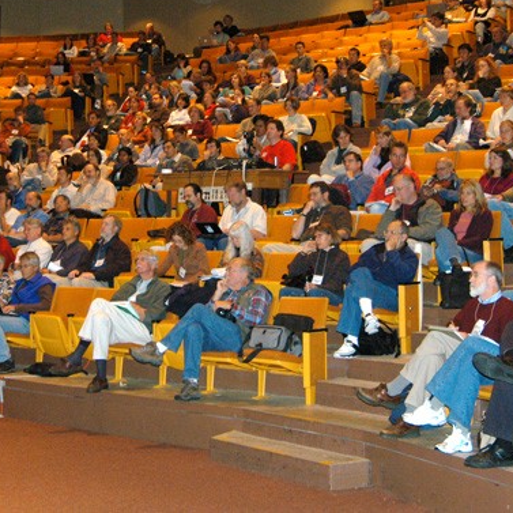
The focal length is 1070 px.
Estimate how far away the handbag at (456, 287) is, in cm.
662.5
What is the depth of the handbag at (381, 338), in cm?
623.8
